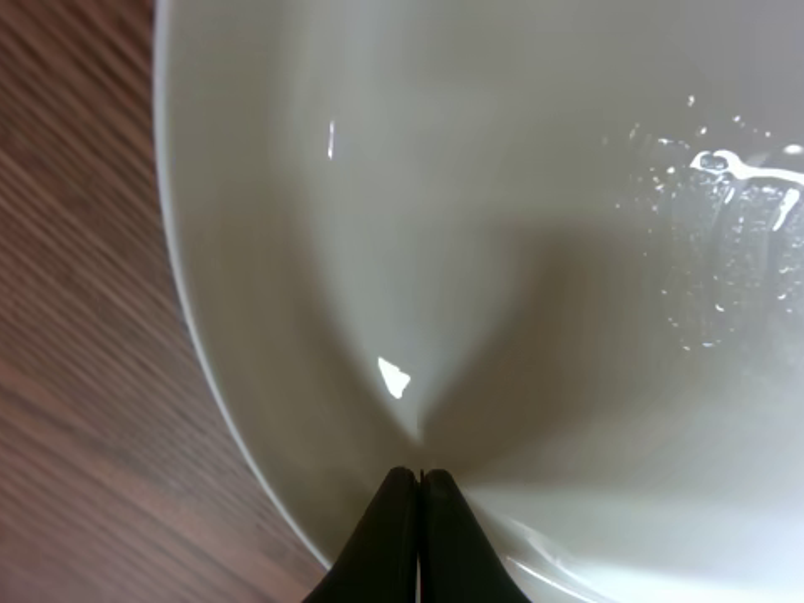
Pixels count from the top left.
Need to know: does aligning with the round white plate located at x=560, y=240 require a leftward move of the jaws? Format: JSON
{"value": false}
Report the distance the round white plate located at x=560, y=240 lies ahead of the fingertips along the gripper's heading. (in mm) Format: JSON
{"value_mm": 13}
